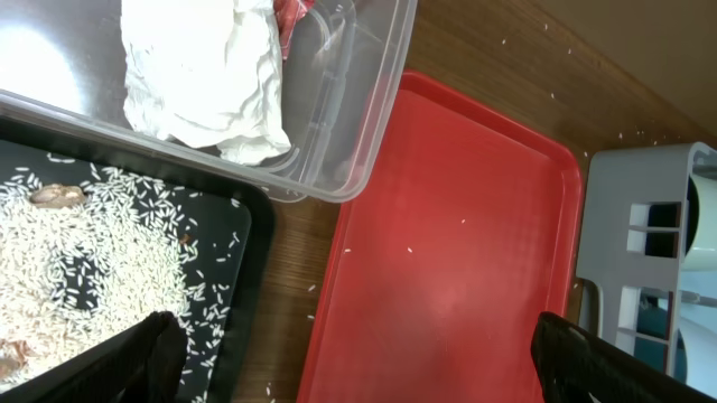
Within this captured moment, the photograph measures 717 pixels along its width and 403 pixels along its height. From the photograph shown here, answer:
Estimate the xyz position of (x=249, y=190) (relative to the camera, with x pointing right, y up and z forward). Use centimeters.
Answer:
(-8.0, 0.9, 26.4)

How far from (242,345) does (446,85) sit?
0.288m

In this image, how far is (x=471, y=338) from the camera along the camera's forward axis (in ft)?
1.214

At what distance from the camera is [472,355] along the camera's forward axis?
1.214ft

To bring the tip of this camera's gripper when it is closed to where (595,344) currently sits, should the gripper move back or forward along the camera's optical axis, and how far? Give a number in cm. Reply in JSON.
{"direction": "back", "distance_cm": 2.3}

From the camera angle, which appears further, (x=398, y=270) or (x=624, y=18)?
(x=624, y=18)

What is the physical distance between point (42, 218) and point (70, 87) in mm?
85

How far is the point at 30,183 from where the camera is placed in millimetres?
220

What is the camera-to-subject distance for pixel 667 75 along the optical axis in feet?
1.664

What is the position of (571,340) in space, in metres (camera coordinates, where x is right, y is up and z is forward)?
(0.046, -0.030, 0.078)

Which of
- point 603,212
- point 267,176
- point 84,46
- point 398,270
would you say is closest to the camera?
point 267,176

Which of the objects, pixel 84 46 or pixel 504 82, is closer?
pixel 84 46

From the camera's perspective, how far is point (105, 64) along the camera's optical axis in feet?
0.787

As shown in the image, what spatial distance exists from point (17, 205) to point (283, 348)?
19.9 cm

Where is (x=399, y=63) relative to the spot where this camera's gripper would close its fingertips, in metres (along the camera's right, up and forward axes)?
(0.025, 0.119, 0.127)

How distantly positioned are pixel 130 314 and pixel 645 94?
68.8 cm

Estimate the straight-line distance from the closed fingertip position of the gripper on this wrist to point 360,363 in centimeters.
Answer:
24.5

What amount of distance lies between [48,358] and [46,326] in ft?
0.065

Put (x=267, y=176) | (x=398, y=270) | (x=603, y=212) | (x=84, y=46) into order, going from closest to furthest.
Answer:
(x=267, y=176) → (x=84, y=46) → (x=398, y=270) → (x=603, y=212)

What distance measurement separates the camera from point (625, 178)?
428 mm

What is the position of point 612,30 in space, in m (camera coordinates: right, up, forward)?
(0.314, 0.213, 0.446)

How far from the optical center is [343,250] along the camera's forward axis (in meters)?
0.311

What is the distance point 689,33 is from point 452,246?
0.395 metres

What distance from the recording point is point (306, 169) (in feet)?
0.968

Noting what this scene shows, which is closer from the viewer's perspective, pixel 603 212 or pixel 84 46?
pixel 84 46

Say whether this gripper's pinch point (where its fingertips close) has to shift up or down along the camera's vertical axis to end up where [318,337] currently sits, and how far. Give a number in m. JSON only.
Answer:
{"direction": "down", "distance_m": 0.078}

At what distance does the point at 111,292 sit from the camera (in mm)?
236
